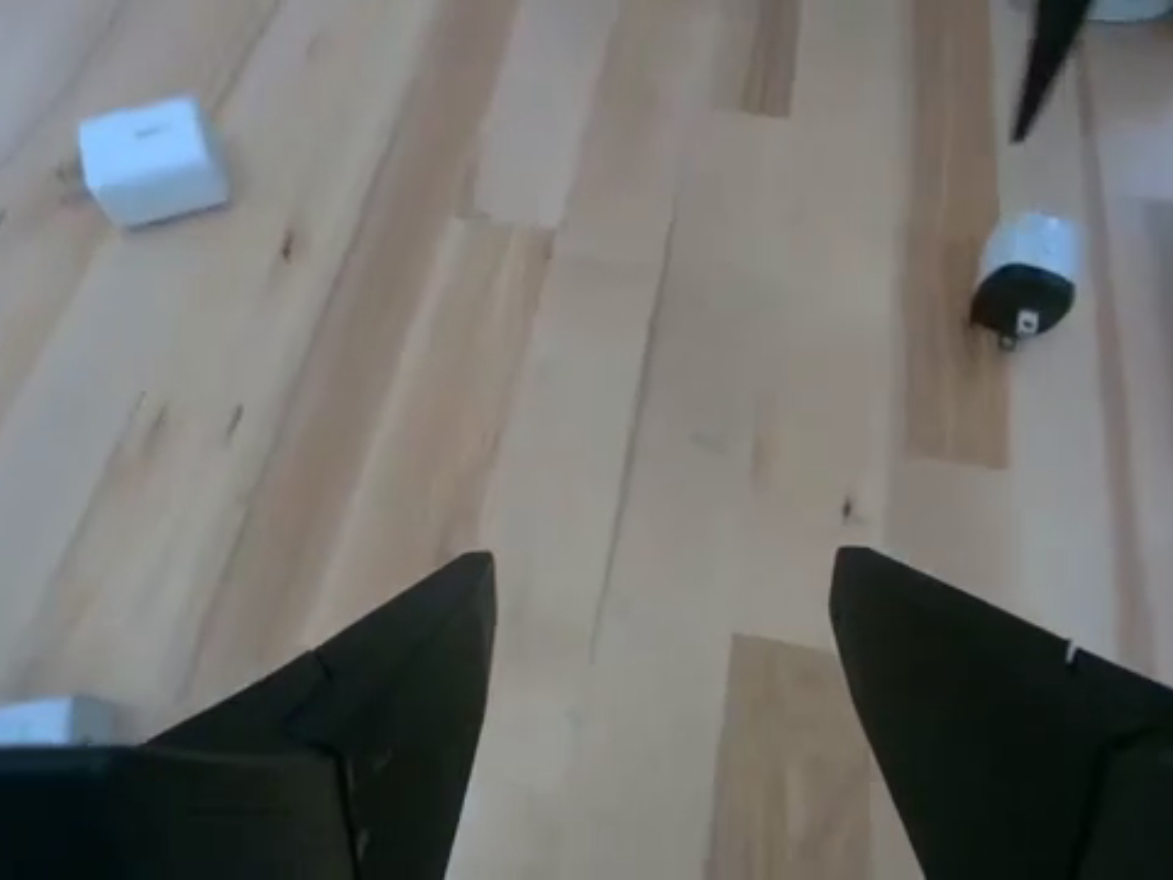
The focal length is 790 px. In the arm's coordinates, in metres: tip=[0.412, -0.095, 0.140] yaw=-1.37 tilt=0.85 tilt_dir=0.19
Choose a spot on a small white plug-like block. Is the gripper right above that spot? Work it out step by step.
Small white plug-like block: at (62, 719)
Where the gripper would land: (632, 747)
Error right in the picture ~ -0.158 m
Error up in the picture ~ 0.004 m
Picture right, in the arm's axes = (cos(yaw), sin(yaw)) = (cos(-1.37), sin(-1.37)) = (0.199, -0.980)
Picture up, in the arm's axes = (-sin(yaw), cos(yaw)) = (0.980, 0.199)
Move = error right * picture right + error up * picture up = -0.158 * (0.199, -0.980) + 0.004 * (0.980, 0.199) = (-0.028, 0.156) m
New position = tip + move = (0.412, -0.095) + (-0.028, 0.156) = (0.384, 0.061) m
Length of the move = sqrt((-0.028)**2 + 0.156**2) = 0.158 m
Lined up (within 0.02 m)? 0.158 >= 0.02, so no
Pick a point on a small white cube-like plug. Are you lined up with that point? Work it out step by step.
Small white cube-like plug: at (152, 167)
Where the gripper would land: (632, 747)
Error right in the picture ~ -0.178 m
Error up in the picture ~ 0.199 m
Picture right, in the arm's axes = (cos(yaw), sin(yaw)) = (cos(-1.37), sin(-1.37)) = (0.199, -0.980)
Picture up, in the arm's axes = (-sin(yaw), cos(yaw)) = (0.980, 0.199)
Move = error right * picture right + error up * picture up = -0.178 * (0.199, -0.980) + 0.199 * (0.980, 0.199) = (0.160, 0.214) m
New position = tip + move = (0.412, -0.095) + (0.160, 0.214) = (0.572, 0.119) m
Length of the move = sqrt(0.160**2 + 0.214**2) = 0.267 m
Lined up (within 0.02 m)? 0.267 >= 0.02, so no
